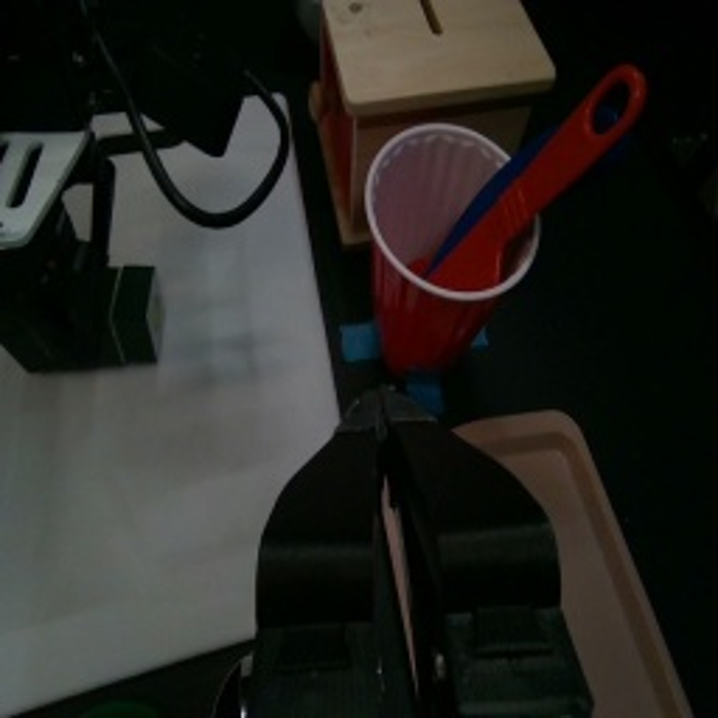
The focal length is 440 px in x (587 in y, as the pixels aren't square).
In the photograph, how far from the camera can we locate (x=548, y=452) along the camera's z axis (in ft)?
0.97

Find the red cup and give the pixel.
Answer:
[422, 321]

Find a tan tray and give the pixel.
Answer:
(590,562)
